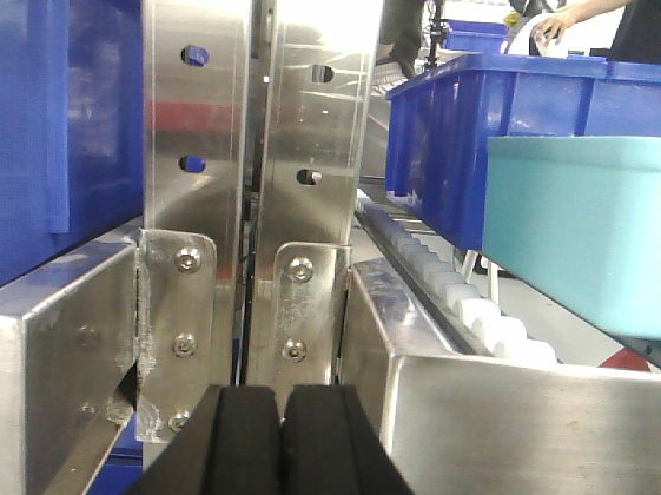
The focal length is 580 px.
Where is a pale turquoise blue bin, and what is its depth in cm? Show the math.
Position in the image: (573, 203)
Opposite edges: (572, 138), (572, 310)
Size in the image = 310 - 138 = 172 px
Physical size ≈ 10.6 cm
Depth = focal length × physical size / size in the image = 580 × 10.6 / 172 = 35.7 cm
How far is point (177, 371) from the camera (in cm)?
30.7
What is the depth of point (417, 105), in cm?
71.9
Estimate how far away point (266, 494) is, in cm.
8.1
